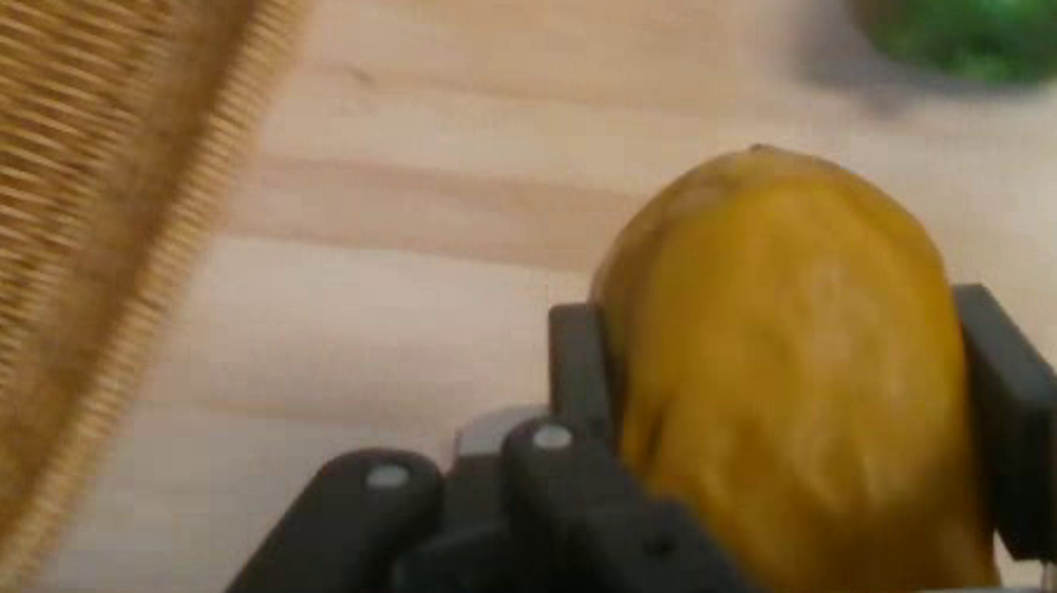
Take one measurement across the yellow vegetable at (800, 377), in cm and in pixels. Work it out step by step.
Real span ≈ 3.9 cm
Edge pixels: (624, 403), (964, 353)
Span in the image = sqrt((964 - 624)^2 + (403 - 353)^2) = 344 px
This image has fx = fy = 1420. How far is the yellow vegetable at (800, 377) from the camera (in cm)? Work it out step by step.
Depth = focal length * real span / span in the image = 1420 * 3.9 / 344 = 16.1 cm
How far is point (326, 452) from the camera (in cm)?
37.9
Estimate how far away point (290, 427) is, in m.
0.380
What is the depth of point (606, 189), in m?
0.392
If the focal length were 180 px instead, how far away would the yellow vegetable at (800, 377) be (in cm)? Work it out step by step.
Depth = focal length * real span / span in the image = 180 * 3.9 / 344 = 2.0 cm
